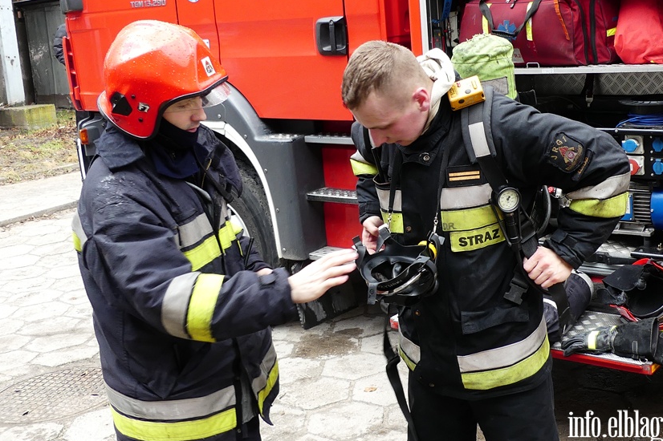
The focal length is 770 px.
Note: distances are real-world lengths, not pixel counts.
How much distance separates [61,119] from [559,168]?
1328 cm

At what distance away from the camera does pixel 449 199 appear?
2.27 m

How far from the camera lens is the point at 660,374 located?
403cm

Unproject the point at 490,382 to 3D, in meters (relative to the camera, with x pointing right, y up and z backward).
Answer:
(0.48, -0.49, -2.32)

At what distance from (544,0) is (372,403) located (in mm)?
2159

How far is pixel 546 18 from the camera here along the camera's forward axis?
3.67 metres

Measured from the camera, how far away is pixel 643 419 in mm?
3584

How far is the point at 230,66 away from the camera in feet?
14.9

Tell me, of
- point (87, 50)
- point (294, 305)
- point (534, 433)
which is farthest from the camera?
point (87, 50)

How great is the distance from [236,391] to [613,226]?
1.23 m

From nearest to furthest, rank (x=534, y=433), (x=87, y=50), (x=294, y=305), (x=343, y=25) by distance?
(x=294, y=305) → (x=534, y=433) → (x=343, y=25) → (x=87, y=50)

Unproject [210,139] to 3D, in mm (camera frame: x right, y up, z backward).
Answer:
(-369, 247, -2365)

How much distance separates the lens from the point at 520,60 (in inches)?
150

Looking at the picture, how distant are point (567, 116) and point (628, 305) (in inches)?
52.8

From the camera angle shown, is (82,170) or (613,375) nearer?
(613,375)

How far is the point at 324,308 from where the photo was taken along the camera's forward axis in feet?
16.3

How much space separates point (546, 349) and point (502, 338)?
23cm

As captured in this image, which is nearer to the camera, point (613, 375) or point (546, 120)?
point (546, 120)

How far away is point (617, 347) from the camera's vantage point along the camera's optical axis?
320cm

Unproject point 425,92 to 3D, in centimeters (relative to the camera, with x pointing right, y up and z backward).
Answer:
(26, 35, -213)

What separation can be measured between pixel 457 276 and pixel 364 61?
698 millimetres

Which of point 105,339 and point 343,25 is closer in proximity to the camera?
point 105,339

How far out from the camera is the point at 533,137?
84.5 inches
